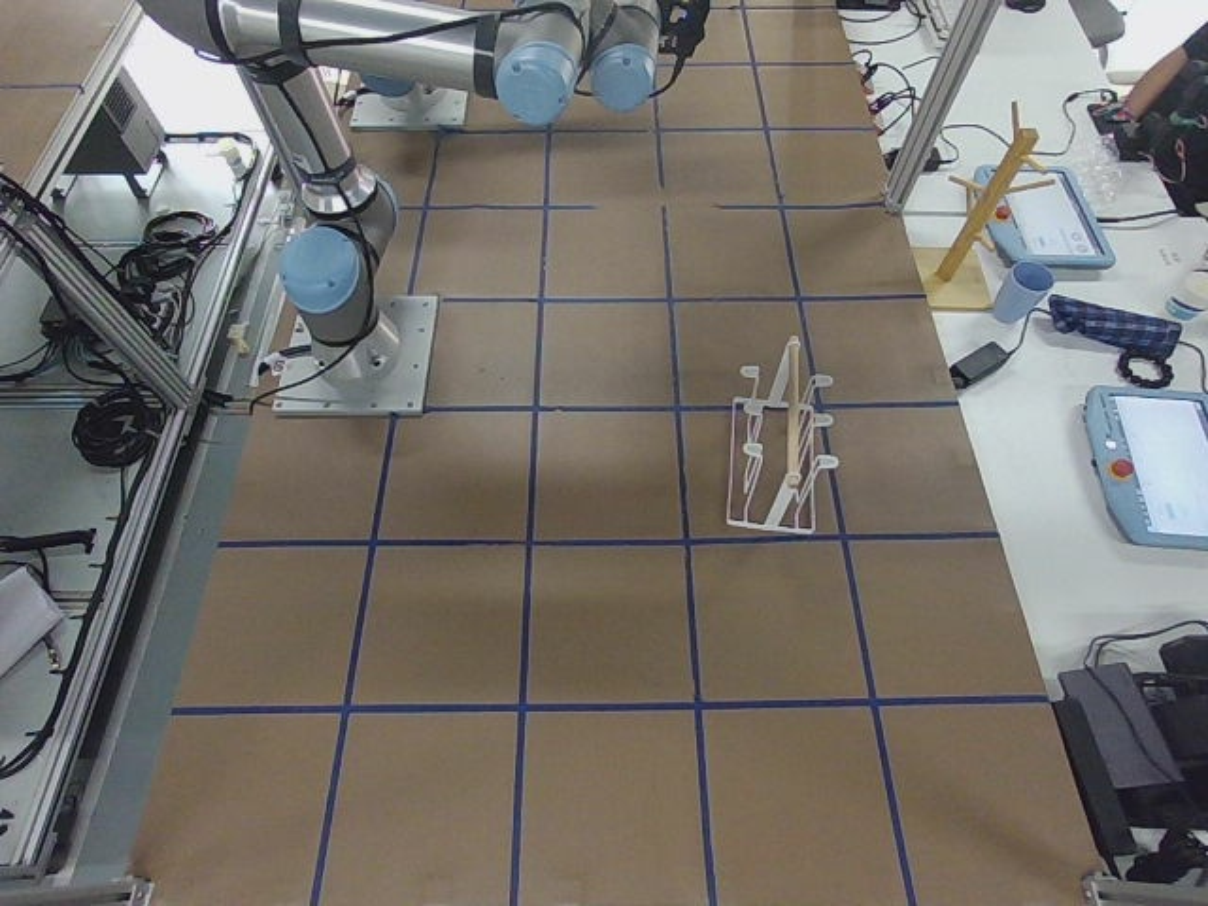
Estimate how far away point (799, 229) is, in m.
1.389
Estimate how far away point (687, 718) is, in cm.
93.7
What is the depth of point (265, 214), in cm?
248.0
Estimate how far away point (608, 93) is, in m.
0.821
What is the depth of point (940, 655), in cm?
97.4
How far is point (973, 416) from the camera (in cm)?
125.6
